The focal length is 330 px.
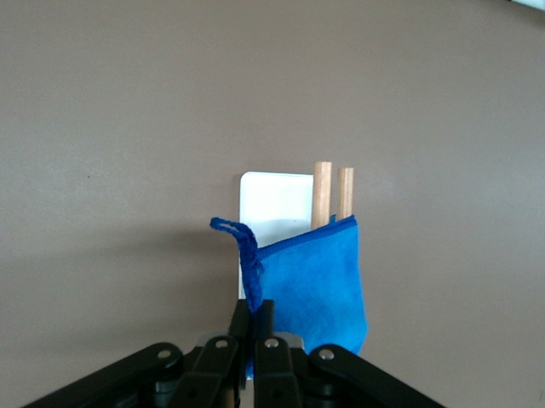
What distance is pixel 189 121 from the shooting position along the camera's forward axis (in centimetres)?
37.3

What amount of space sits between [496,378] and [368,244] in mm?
343

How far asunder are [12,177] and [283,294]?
0.284 meters

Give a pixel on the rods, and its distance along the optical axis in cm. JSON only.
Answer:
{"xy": [321, 191], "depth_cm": 27.4}

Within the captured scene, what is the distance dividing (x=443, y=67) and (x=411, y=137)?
0.435ft

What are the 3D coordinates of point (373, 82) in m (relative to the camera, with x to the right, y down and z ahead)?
(0.139, -0.178, 0.463)

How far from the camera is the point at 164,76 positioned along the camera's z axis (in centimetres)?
36.5

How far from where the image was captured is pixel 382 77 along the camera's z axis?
47.0 centimetres

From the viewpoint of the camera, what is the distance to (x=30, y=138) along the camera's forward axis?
319 millimetres

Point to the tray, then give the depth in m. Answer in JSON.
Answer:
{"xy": [275, 204], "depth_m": 0.396}

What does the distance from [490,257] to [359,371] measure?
21.57 inches

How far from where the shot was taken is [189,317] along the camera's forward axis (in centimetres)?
37.0

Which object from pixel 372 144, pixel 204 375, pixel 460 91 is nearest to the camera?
pixel 204 375

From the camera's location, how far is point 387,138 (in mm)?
470

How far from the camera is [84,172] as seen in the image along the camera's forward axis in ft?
1.100

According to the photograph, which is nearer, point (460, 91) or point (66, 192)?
point (66, 192)

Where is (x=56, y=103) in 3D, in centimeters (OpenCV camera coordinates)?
(-21.9, -10.5, 32.8)

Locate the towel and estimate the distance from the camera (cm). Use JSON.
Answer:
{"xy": [314, 285], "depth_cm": 25.2}

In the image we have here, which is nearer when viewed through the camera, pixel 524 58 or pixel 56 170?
pixel 56 170

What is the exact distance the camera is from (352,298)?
27.8 centimetres
